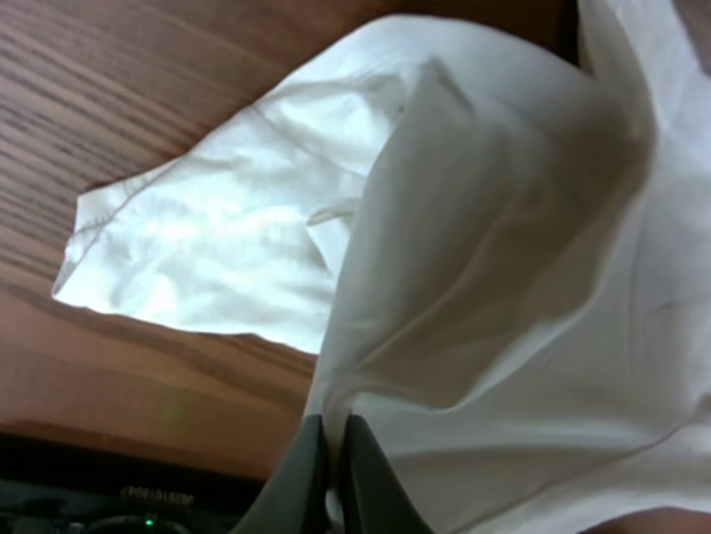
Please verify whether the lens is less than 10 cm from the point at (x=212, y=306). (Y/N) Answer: N.
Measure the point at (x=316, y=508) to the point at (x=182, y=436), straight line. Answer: 258 mm.
